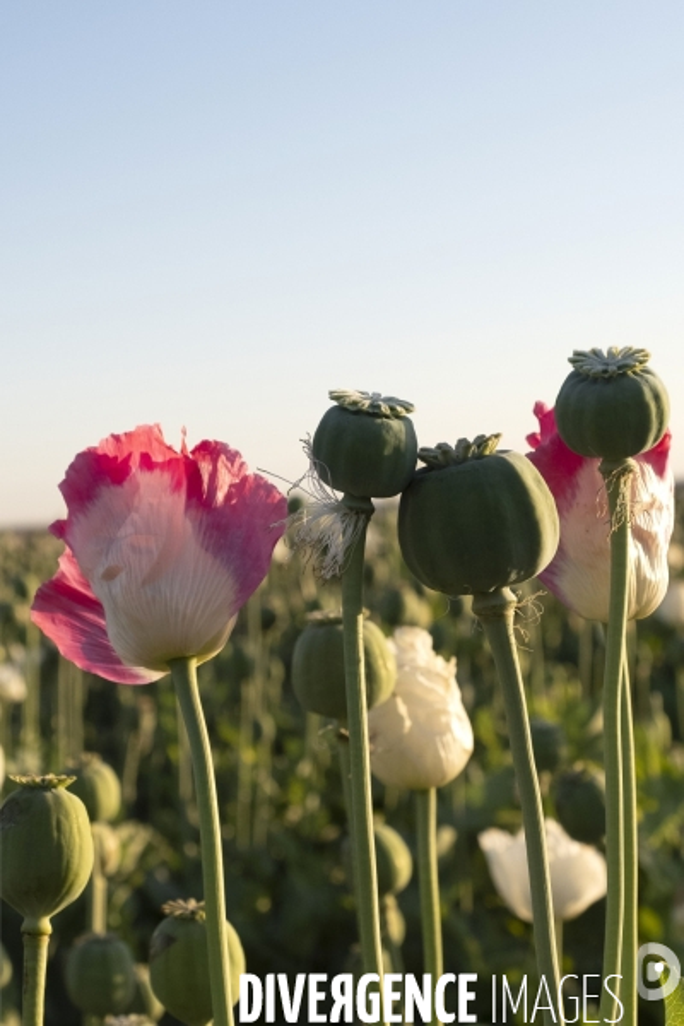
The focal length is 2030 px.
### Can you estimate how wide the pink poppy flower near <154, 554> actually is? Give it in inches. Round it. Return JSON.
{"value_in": 3}

